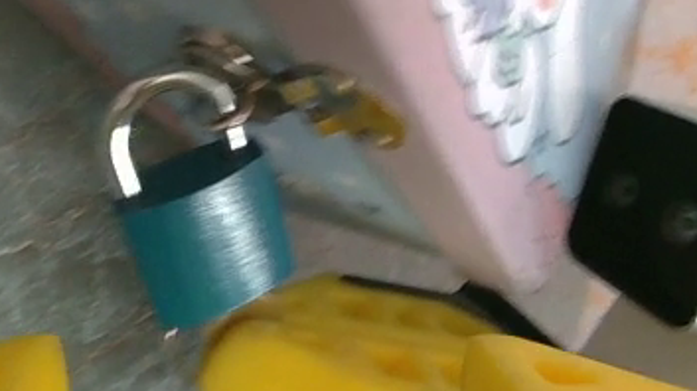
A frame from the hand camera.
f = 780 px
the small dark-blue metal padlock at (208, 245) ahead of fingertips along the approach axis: 1 inch.
